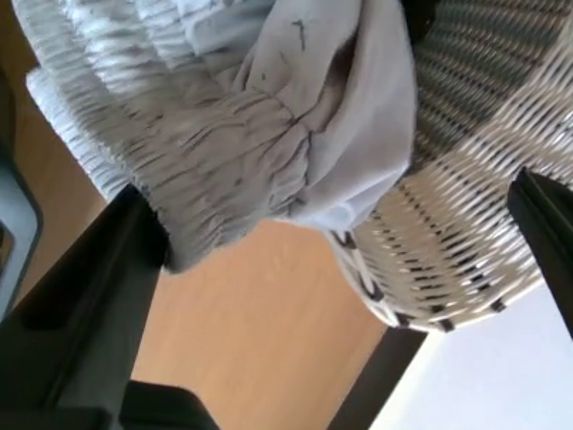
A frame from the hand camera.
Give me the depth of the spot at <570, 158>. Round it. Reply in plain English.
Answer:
Along the camera's viewing axis, the spot at <570, 158> is 0.31 m out.
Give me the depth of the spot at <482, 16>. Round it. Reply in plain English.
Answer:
Along the camera's viewing axis, the spot at <482, 16> is 0.40 m out.
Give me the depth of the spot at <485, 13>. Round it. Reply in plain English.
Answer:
Along the camera's viewing axis, the spot at <485, 13> is 0.40 m out.
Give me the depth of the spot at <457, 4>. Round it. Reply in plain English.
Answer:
Along the camera's viewing axis, the spot at <457, 4> is 0.42 m out.
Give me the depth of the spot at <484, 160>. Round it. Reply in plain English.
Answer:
Along the camera's viewing axis, the spot at <484, 160> is 0.36 m out.
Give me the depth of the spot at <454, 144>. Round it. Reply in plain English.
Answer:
Along the camera's viewing axis, the spot at <454, 144> is 0.39 m out.
